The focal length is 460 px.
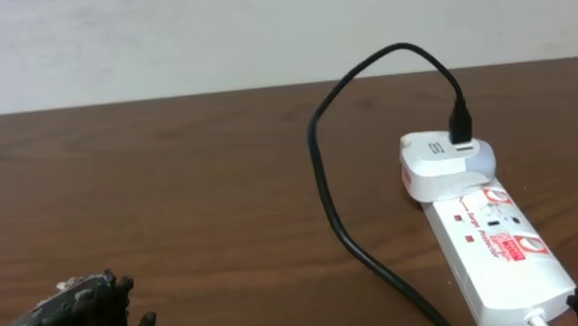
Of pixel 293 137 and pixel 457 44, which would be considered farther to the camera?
pixel 457 44

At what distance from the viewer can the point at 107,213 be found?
43.0 centimetres

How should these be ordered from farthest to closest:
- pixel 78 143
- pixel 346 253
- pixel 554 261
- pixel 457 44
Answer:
1. pixel 457 44
2. pixel 78 143
3. pixel 346 253
4. pixel 554 261

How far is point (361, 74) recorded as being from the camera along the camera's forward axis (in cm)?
62.3

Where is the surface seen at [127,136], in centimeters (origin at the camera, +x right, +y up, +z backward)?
(-18.4, 3.2, -55.3)

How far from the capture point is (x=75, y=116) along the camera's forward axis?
622mm

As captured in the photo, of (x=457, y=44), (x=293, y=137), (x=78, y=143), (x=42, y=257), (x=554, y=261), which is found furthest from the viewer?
(x=457, y=44)

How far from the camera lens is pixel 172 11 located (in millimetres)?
575

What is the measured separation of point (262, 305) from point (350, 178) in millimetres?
156

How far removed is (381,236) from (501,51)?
40.6 centimetres

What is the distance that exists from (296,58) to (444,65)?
0.208 meters

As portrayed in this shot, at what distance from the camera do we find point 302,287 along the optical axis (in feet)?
1.061

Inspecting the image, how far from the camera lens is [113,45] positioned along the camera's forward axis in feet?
1.953

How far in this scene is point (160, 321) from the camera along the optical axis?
31.8 centimetres

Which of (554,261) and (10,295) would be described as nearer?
(554,261)

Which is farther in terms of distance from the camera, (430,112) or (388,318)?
(430,112)

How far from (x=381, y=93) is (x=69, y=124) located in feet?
1.277

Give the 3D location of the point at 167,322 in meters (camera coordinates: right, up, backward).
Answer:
(-0.079, -0.105, -0.316)

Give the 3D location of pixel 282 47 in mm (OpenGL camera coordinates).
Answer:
(-6, 152, -601)

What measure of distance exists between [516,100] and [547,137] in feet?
0.284

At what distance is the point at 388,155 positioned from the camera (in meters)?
0.447

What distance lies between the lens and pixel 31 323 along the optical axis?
7.7cm

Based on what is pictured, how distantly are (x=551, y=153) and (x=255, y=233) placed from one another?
294 millimetres
